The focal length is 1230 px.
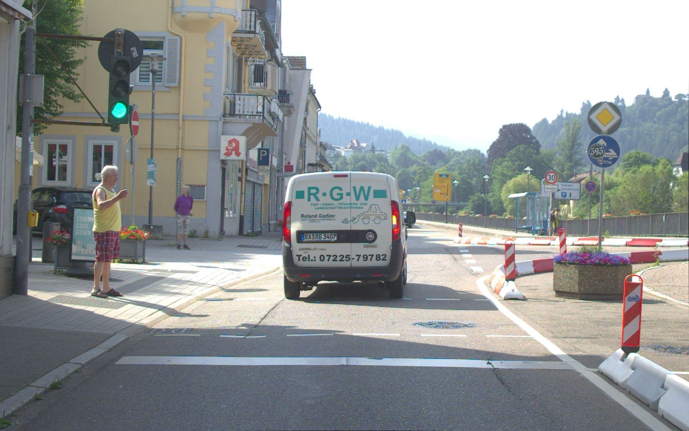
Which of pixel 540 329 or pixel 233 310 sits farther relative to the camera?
pixel 233 310

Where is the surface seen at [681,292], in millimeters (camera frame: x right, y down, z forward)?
(5440, 1305, 19736)

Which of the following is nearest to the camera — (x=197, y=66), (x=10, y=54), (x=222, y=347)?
(x=222, y=347)

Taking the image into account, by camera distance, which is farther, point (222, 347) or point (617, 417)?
point (222, 347)

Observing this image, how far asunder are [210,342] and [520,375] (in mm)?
3479

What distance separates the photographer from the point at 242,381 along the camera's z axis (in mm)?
9819

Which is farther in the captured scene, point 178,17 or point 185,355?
point 178,17

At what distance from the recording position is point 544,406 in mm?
8887

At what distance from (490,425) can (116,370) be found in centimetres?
370

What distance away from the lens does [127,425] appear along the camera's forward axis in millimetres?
8031

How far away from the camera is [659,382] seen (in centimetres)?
914

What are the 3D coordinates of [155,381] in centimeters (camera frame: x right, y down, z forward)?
(-148, 134, 977)

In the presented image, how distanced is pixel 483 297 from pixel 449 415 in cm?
981

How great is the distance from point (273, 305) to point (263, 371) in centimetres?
643

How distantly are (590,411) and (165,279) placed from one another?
12.9 metres

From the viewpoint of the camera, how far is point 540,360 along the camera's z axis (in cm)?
1129

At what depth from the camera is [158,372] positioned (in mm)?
10245

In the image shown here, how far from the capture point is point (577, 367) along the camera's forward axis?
10.8 meters

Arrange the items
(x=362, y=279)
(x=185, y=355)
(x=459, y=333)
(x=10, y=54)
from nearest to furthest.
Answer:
(x=185, y=355), (x=459, y=333), (x=10, y=54), (x=362, y=279)

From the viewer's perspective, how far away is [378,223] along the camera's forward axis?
17.3 meters

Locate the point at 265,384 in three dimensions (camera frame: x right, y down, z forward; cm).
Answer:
(-61, 136, 969)

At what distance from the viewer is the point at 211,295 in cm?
1855

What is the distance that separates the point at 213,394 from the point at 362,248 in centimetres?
828
